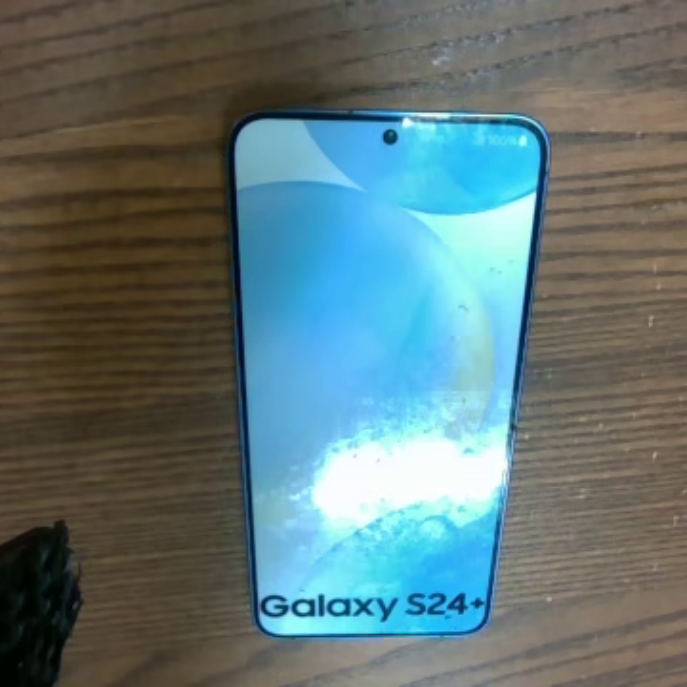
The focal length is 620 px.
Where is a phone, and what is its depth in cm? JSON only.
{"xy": [388, 199], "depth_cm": 14.6}
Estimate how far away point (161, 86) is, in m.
0.143
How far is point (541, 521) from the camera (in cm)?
19.5
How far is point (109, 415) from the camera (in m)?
0.172
